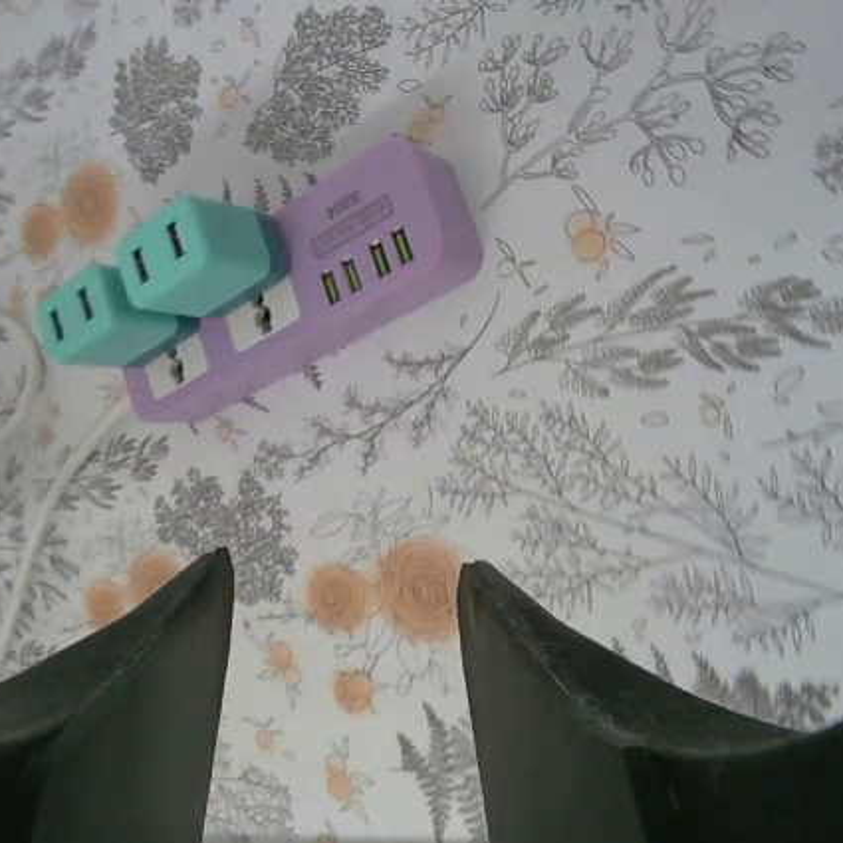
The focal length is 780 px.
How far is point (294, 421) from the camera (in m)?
0.329
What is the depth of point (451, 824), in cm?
30.5
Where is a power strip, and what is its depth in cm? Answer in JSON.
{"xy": [381, 239], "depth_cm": 26.5}
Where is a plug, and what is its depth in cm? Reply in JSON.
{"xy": [205, 256], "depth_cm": 25.0}
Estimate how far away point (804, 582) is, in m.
0.232
